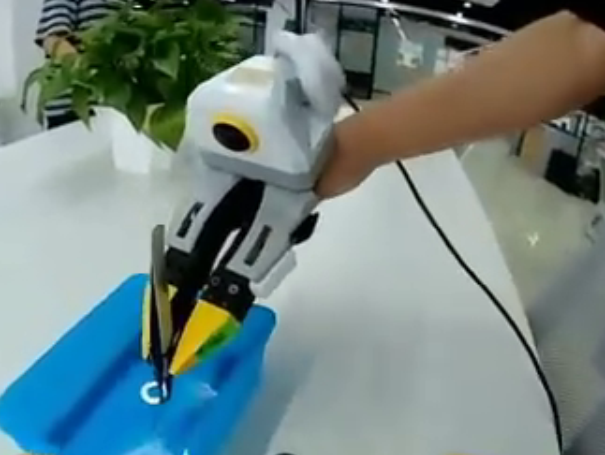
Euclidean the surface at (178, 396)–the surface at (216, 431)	0.059 m.
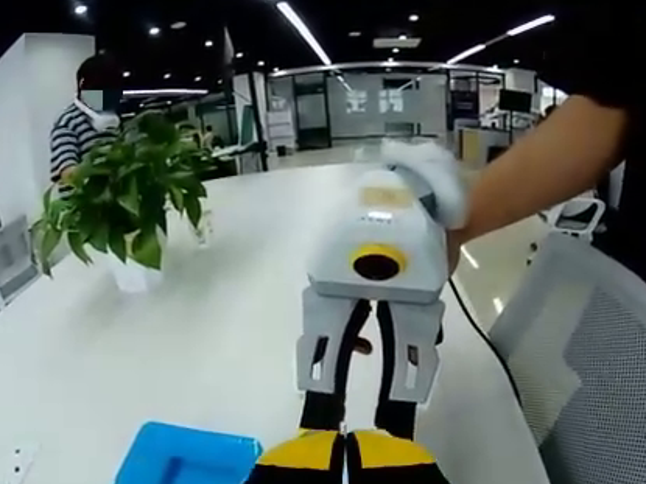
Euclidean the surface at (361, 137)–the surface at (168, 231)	5.449 m.
